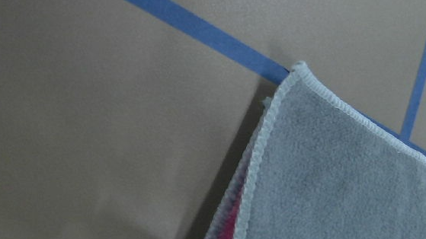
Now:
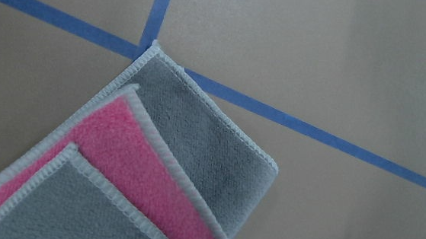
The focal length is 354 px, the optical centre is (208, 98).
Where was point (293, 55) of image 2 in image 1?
out of view
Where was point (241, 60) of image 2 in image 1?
out of view
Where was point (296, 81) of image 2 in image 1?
out of view
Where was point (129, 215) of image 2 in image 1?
out of view
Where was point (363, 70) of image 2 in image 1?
out of view
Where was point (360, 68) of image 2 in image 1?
out of view
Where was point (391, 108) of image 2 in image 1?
out of view
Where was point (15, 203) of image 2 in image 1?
out of view
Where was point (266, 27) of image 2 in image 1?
out of view
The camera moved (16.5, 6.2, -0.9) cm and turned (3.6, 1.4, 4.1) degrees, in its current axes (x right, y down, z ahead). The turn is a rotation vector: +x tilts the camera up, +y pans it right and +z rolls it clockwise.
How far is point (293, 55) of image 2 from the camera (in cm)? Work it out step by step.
In image 1: out of view, so can't triangulate
Depth ≈ 29.2 cm
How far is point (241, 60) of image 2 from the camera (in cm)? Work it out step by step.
In image 1: out of view, so can't triangulate
Depth ≈ 27.0 cm
